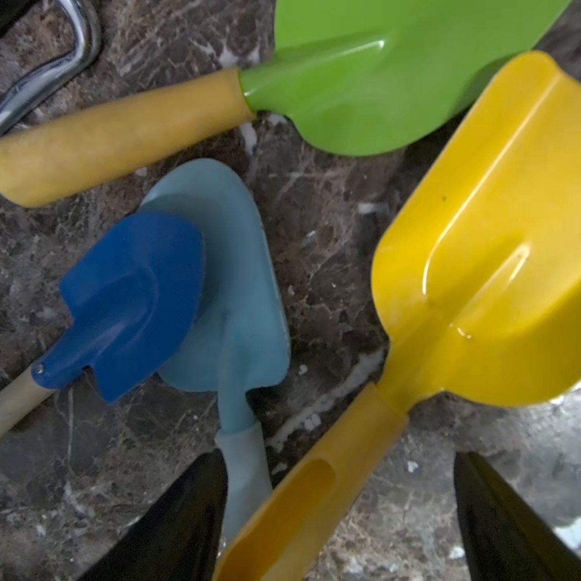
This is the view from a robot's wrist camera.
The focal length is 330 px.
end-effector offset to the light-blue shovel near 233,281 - Left 0.039 m, then up 0.033 m, then forward 0.046 m.
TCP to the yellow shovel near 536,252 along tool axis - 0.031 m.
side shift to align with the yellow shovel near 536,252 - Right 0.061 m.
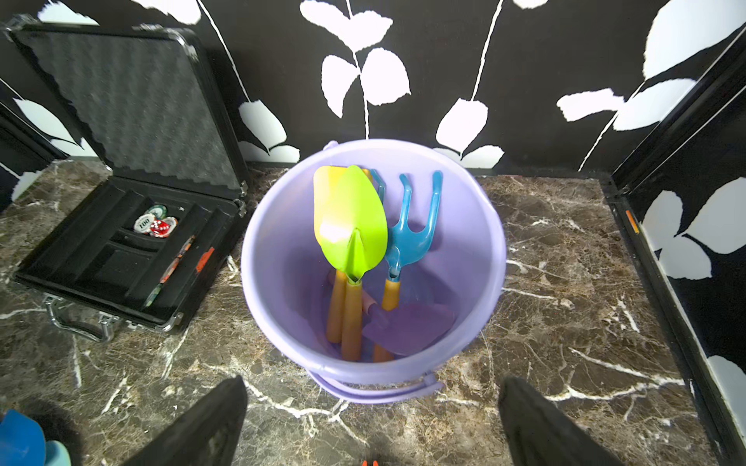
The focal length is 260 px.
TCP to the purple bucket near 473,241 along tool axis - 0.151 m.
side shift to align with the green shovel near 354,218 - Left 0.017 m.
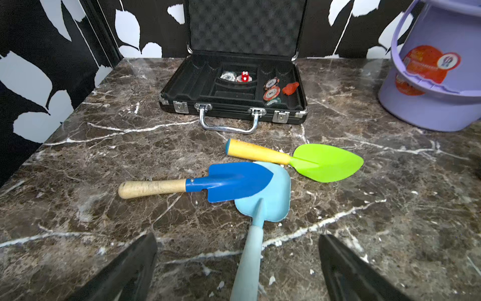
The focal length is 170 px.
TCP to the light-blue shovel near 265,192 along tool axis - 0.115 m.
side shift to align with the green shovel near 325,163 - Right 0.146 m.
